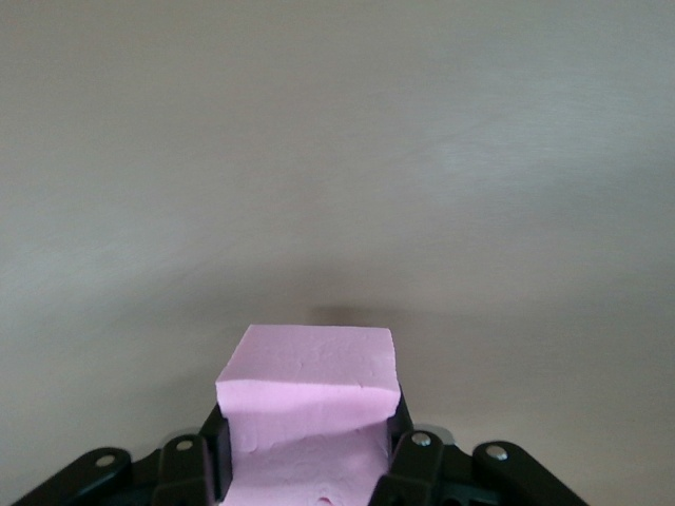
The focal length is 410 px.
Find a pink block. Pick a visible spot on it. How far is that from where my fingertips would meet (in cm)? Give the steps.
Where the fingertips would meet: pixel (313, 403), depth ≈ 16.4 cm
Pink block: pixel (308, 394), depth ≈ 12.4 cm
Ahead = object depth − fingertip depth = 12.4 − 16.4 = -4.0 cm
Right of the fingertips ≈ 0.1 cm
Down from the fingertips ≈ -1.7 cm
Straight-line distance = √(ahead² + right² + down²) = √((-4.0)² + 0.1² + (-1.7)²) = 4.3 cm
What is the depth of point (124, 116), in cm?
21.9
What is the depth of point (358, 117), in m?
0.212
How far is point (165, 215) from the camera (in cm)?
22.1
